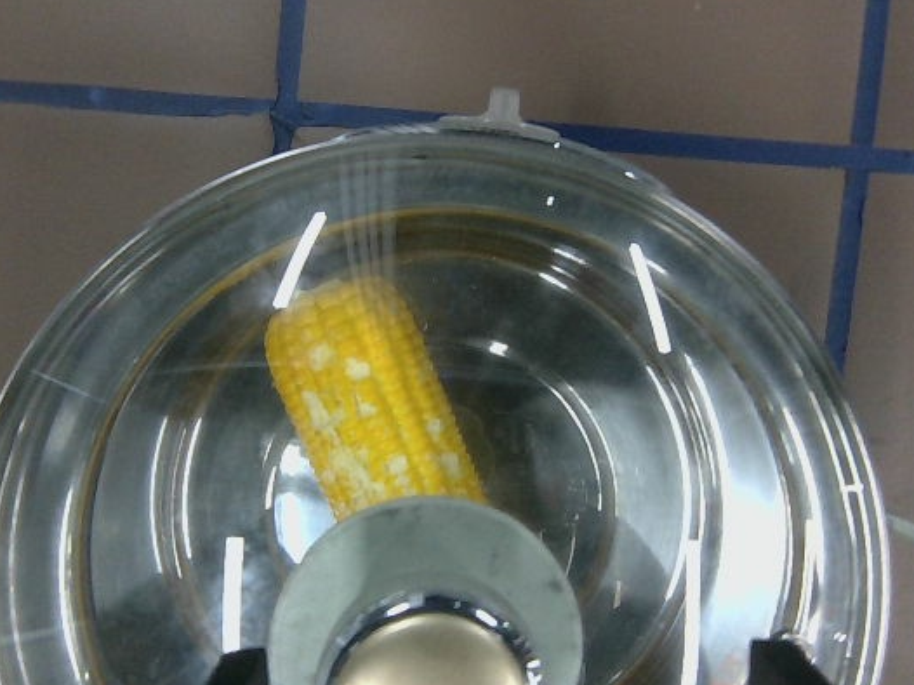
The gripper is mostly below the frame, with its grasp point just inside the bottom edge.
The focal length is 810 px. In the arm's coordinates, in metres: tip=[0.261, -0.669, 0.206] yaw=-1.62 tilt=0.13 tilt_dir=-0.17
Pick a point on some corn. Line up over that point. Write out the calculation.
Corn: at (357, 379)
Where the gripper would land: (502, 661)
Offset right in the image: about -0.036 m
Offset up in the image: about 0.057 m
Image right, in the arm's axes = (cos(yaw), sin(yaw)) = (cos(-1.62), sin(-1.62)) = (-0.049, -0.999)
Image up, in the arm's axes = (-sin(yaw), cos(yaw)) = (0.999, -0.049)
Move = offset right * image right + offset up * image up = -0.036 * (-0.049, -0.999) + 0.057 * (0.999, -0.049) = (0.059, 0.033) m
New position = tip + move = (0.261, -0.669) + (0.059, 0.033) = (0.320, -0.636) m
Length of the move = sqrt(0.059^2 + 0.033^2) = 0.068 m
Lined up before moving (within 0.02 m)? 0.068 >= 0.02, so no
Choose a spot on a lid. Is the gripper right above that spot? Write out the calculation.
Lid: at (457, 310)
Where the gripper would land: (502, 661)
Offset right in the image: about -0.005 m
Offset up in the image: about 0.079 m
Image right, in the arm's axes = (cos(yaw), sin(yaw)) = (cos(-1.62), sin(-1.62)) = (-0.049, -0.999)
Image up, in the arm's axes = (-sin(yaw), cos(yaw)) = (0.999, -0.049)
Move = offset right * image right + offset up * image up = -0.005 * (-0.049, -0.999) + 0.079 * (0.999, -0.049) = (0.079, 0.001) m
New position = tip + move = (0.261, -0.669) + (0.079, 0.001) = (0.340, -0.668) m
Length of the move = sqrt(0.079^2 + 0.001^2) = 0.079 m
Lined up (within 0.02 m)? 0.079 >= 0.02, so no
